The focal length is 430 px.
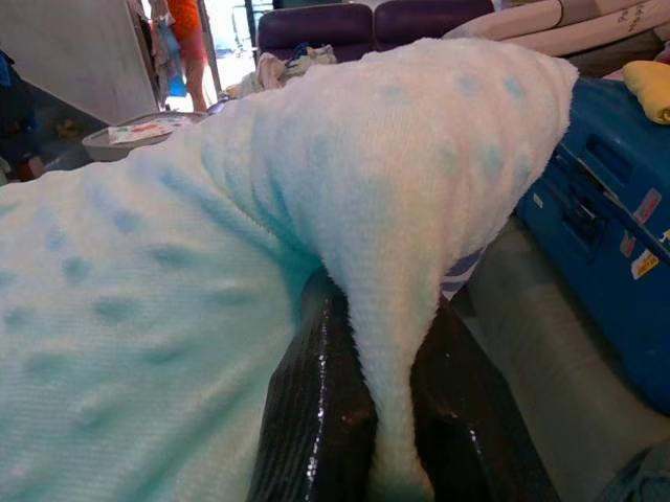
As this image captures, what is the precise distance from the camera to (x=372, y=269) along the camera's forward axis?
65 mm

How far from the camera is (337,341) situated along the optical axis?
0.062 meters

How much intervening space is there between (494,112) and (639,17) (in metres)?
1.463

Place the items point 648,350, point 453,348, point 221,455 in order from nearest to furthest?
point 453,348
point 221,455
point 648,350

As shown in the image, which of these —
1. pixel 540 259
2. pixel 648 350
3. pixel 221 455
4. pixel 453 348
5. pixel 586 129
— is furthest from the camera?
pixel 540 259

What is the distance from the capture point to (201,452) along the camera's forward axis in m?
0.085

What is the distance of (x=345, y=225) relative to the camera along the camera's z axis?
0.069 metres

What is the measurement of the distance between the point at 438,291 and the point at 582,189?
0.757 meters

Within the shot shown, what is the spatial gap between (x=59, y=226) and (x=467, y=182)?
112mm

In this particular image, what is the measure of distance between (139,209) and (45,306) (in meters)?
0.033

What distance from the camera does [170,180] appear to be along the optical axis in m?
0.122

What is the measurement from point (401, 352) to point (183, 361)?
0.180ft

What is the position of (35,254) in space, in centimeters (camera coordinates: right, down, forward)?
(-8.0, 0.2, 11.4)

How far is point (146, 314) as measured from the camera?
98 mm

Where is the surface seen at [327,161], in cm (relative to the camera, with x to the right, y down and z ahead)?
(-0.1, -1.6, 7.9)

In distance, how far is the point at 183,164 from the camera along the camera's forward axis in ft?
0.404

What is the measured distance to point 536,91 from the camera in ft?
0.420

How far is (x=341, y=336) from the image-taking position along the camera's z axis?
0.063m

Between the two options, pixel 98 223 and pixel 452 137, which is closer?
pixel 452 137

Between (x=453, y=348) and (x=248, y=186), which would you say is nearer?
(x=453, y=348)

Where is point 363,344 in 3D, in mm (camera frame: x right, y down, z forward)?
(4, 14, 62)

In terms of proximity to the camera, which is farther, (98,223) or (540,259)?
(540,259)

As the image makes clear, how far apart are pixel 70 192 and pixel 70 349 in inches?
2.59
